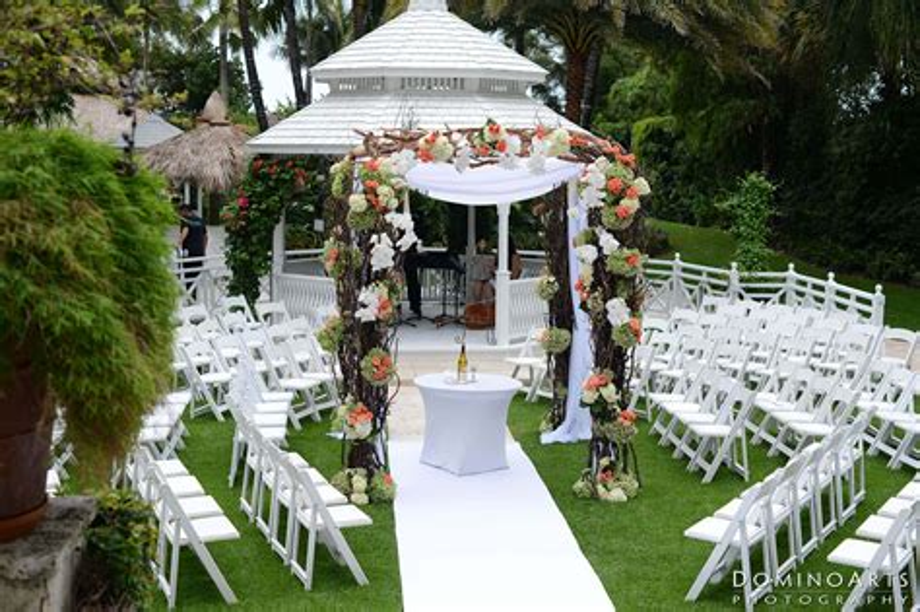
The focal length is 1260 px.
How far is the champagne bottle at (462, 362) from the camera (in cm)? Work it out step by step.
Edges: (462, 342), (462, 381)
True size ≈ 36.2 cm
Apparent size = 381 - 342 = 39 px
Distance = focal length × true size / apparent size = 1260 × 36.2 / 39 = 1169.5 cm
